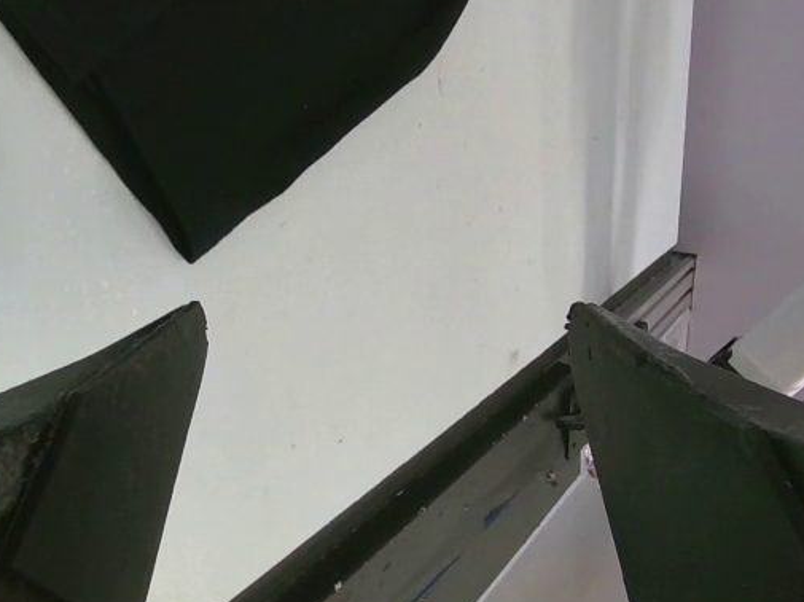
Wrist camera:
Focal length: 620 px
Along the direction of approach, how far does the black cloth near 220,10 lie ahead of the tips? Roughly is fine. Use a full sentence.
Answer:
Looking down the gripper's axis, the fingertips are behind the black cloth near 220,10 by 5 in.
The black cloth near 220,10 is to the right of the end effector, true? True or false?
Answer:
false
